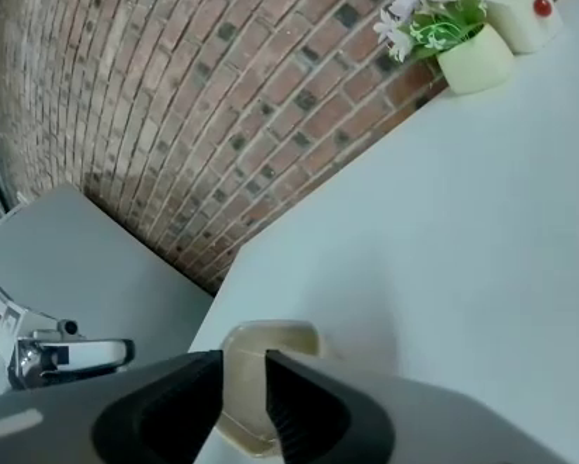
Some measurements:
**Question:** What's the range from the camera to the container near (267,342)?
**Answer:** Around 216 mm

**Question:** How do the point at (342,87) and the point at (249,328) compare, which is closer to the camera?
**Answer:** The point at (249,328)

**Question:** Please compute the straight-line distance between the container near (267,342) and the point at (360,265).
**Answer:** Around 147 mm

